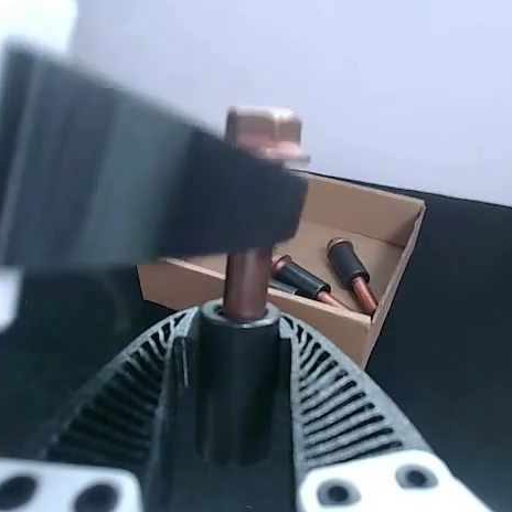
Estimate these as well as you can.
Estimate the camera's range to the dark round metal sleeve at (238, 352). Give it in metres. The dark round metal sleeve at (238, 352) sits about 0.117 m away.
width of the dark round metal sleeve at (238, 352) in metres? Approximately 0.019 m.
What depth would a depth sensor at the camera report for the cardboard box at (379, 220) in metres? Approximately 0.392 m.
